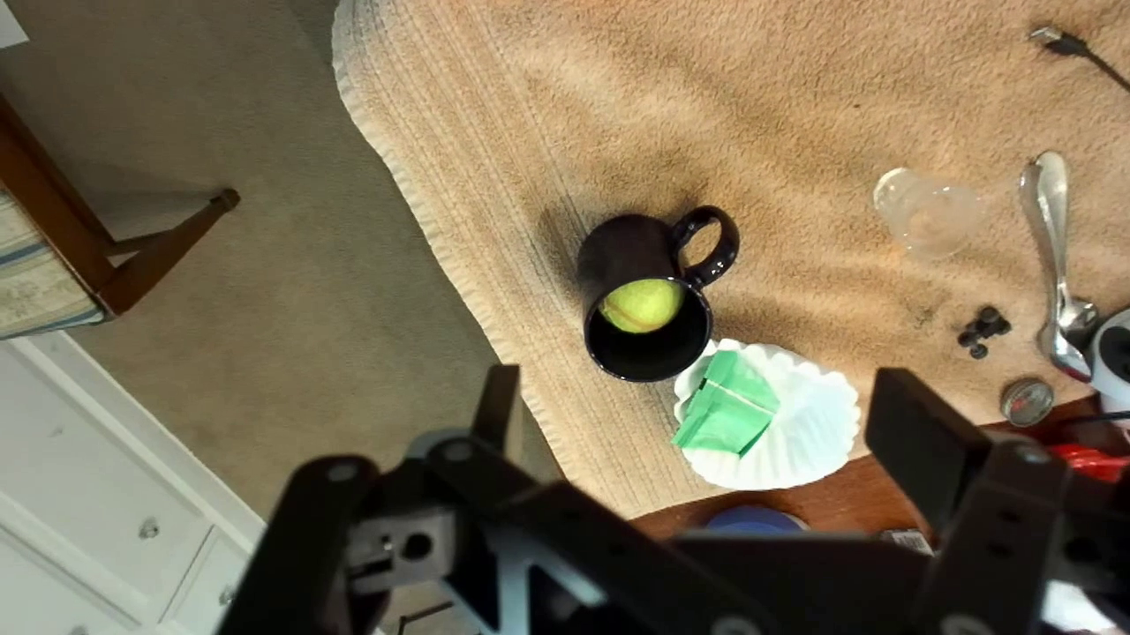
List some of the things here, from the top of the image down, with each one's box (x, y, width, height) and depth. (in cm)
- tan towel: [334, 0, 796, 515]; 43.3 cm
- black USB cable: [1029, 26, 101, 67]; 40.7 cm
- wooden chair: [0, 98, 239, 241]; 85.4 cm
- metal spoon: [1036, 151, 62, 189]; 52.4 cm
- metal spoon: [1020, 162, 71, 221]; 52.6 cm
- clear plastic object: [873, 168, 111, 92]; 45.7 cm
- black mug: [577, 206, 163, 176]; 42.6 cm
- tennis ball: [599, 279, 86, 54]; 42.8 cm
- white drawer cabinet: [0, 333, 262, 302]; 133.3 cm
- green paper packet: [672, 351, 108, 105]; 51.4 cm

